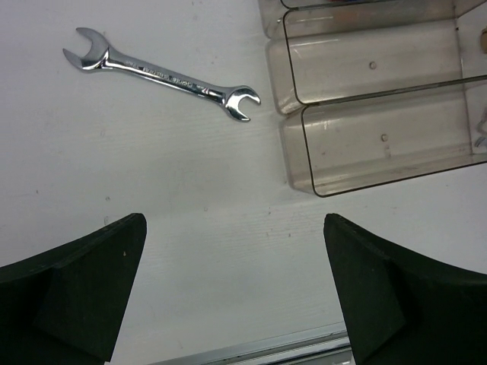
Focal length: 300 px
Right now, the trays located at (x=380, y=114) is 9.6 inches from the gripper tips.
